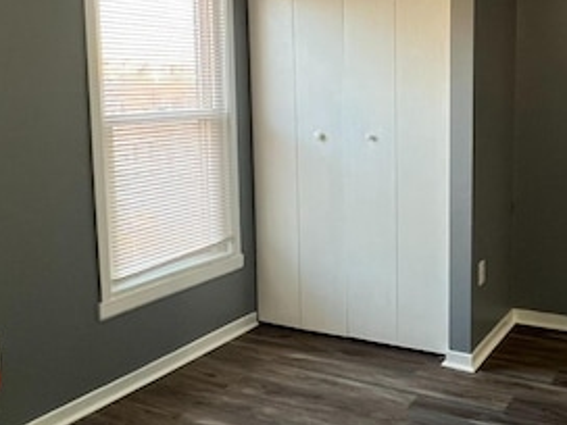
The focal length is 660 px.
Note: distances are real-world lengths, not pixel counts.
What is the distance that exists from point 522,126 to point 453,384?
1.40 m

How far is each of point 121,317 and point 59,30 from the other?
123cm

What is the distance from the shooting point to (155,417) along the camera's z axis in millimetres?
2869

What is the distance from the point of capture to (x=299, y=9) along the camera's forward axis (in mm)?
3296

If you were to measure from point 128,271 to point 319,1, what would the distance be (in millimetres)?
1556

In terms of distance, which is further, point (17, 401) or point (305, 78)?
point (305, 78)

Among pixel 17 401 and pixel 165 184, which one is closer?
pixel 17 401

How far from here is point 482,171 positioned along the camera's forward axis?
2986 millimetres

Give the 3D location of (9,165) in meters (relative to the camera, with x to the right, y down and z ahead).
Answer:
(-0.95, -0.18, 2.57)

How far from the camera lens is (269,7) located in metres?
3.39

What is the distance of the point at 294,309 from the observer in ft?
12.0

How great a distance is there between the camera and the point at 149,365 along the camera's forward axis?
3.21 metres

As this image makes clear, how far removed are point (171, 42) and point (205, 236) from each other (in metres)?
0.97

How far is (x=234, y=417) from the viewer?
2.81 meters

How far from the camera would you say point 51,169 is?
271 centimetres

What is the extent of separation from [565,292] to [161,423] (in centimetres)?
208

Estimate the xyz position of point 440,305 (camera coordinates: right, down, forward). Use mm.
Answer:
(773, 448, 3146)

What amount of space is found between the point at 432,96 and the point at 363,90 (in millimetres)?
370

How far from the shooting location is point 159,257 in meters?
3.23

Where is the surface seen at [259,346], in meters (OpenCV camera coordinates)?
(-0.10, 0.68, 3.51)

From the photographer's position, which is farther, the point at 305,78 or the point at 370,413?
the point at 305,78
